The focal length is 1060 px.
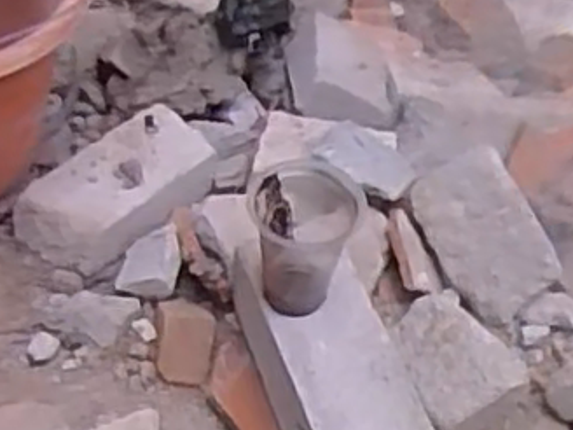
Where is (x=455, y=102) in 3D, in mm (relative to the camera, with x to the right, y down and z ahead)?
(140, -94, 917)

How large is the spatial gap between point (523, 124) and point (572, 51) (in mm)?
229

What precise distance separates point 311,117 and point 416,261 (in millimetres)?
161

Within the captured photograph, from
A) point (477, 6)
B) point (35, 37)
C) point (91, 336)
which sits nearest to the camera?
point (35, 37)

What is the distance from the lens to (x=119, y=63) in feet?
2.983

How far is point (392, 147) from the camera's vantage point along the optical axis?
86.3 cm

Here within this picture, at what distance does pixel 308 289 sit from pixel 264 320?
3.7 cm

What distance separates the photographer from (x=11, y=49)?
26.31 inches

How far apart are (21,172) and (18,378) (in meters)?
0.178

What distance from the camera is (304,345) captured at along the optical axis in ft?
2.302

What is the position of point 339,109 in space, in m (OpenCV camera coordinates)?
(0.043, -0.088, 0.897)

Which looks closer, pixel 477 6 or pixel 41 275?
pixel 41 275

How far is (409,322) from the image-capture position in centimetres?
78.3

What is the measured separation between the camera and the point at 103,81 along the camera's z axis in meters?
0.911

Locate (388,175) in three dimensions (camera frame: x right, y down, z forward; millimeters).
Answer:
(79, -30, 843)

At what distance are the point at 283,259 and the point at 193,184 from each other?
15.0 cm

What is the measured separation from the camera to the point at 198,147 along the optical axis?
0.859 m

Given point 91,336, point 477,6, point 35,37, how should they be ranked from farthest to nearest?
1. point 477,6
2. point 91,336
3. point 35,37

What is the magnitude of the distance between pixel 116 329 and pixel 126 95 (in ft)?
0.757

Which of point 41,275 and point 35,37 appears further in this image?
point 41,275

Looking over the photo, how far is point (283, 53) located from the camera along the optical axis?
0.913 metres

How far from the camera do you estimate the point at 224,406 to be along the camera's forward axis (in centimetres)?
75.2

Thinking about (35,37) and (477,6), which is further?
(477,6)
